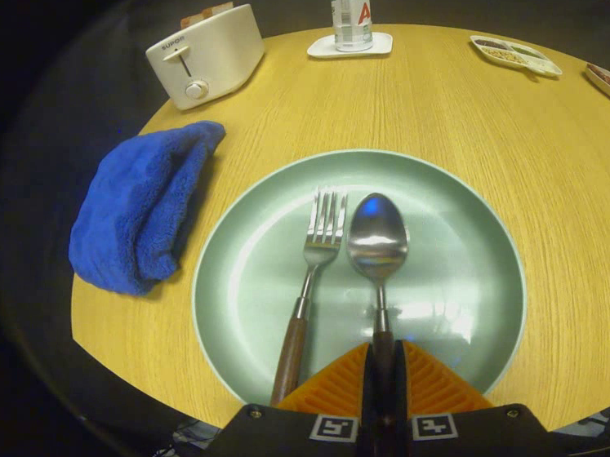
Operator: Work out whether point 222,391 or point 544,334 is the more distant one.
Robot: Farther: point 222,391
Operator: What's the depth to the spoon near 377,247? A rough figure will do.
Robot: I'd say 15 cm.
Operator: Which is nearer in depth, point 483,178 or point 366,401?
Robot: point 366,401
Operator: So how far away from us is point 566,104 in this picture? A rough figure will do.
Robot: The depth is 19 cm.
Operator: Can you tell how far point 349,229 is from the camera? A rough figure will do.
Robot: The depth is 17 cm.
